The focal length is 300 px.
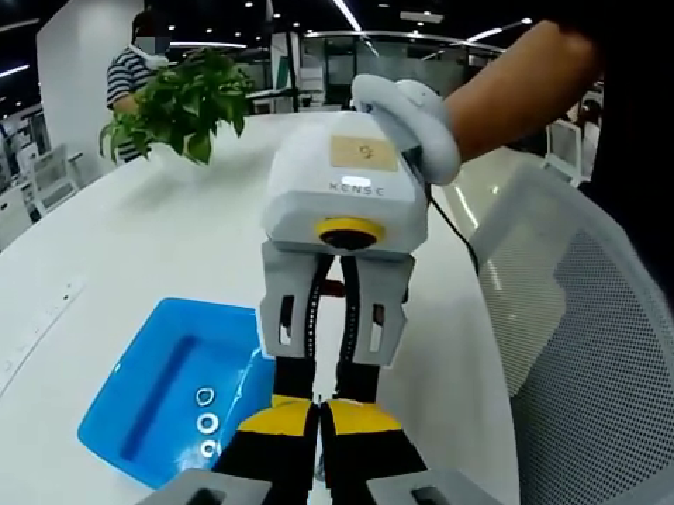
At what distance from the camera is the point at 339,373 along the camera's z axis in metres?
0.15

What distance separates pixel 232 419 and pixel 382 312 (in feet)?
0.39

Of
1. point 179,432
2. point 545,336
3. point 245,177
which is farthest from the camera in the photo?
point 245,177

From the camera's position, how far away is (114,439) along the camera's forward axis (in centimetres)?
15.6

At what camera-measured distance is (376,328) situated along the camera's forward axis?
0.16m

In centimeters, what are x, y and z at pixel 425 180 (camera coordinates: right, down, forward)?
(4.1, -3.3, 13.0)

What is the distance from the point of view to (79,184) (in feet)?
6.46

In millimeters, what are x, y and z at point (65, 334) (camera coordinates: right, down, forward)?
(-361, 104, 261)

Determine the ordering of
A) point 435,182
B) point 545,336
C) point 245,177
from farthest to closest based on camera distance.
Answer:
point 245,177 > point 545,336 > point 435,182

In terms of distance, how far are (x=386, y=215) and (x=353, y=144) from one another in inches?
1.17

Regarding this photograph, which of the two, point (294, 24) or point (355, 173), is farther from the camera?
point (294, 24)

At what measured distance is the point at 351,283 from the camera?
16.7 cm

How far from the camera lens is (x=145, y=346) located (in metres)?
0.22

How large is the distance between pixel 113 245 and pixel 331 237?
531 millimetres

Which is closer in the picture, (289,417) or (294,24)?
(289,417)

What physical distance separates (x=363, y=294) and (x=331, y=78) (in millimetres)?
6335

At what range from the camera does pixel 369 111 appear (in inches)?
4.68

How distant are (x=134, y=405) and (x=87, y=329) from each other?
17.0 cm

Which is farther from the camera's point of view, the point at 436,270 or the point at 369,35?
the point at 369,35

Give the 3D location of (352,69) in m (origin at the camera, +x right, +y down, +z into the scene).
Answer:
(0.368, -3.715, 5.225)

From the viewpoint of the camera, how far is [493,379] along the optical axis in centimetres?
23.8

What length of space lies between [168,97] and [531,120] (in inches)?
26.15

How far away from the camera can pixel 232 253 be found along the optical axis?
1.358 feet
